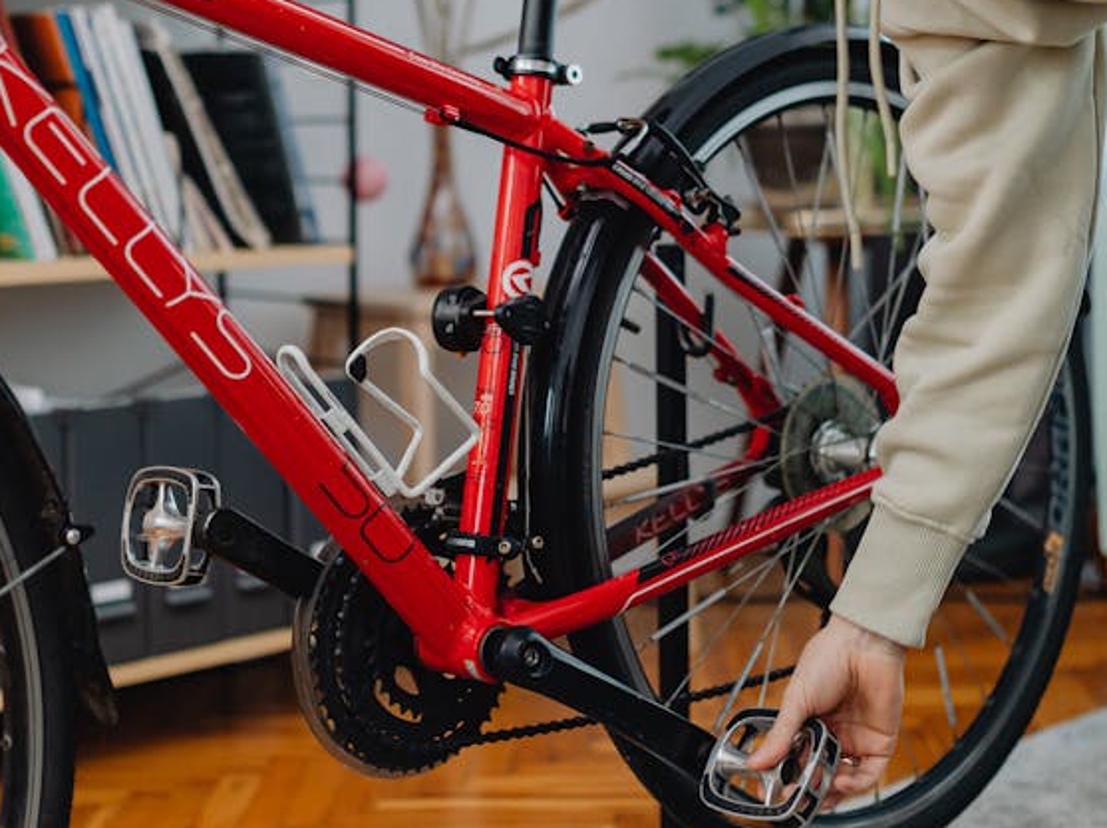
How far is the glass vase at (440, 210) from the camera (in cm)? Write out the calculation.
Opposite edges: (440, 127), (440, 288)
Physical size ~ 22.6 cm
Size in pixels = 288 - 127 = 161 px
Focal length ~ 1950 px
Distance = focal length * physical size / size in pixels = 1950 * 22.6 / 161 = 273.7 cm
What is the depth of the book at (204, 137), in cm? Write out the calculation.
Opposite edges: (138, 25), (251, 250)
Physical size ~ 28.7 cm
Size in pixels = sqrt((251 - 138)**2 + (250 - 25)**2) = 252 px
Distance = focal length * physical size / size in pixels = 1950 * 28.7 / 252 = 222.1 cm
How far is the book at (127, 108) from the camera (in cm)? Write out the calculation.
Opposite edges: (95, 6), (176, 241)
Physical size ~ 27.6 cm
Size in pixels = sqrt((176 - 95)**2 + (241 - 6)**2) = 249 px
Distance = focal length * physical size / size in pixels = 1950 * 27.6 / 249 = 216.1 cm
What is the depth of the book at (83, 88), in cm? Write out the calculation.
Opposite edges: (69, 10), (105, 161)
Physical size ~ 16.9 cm
Size in pixels = sqrt((105 - 69)**2 + (161 - 10)**2) = 155 px
Distance = focal length * physical size / size in pixels = 1950 * 16.9 / 155 = 212.6 cm
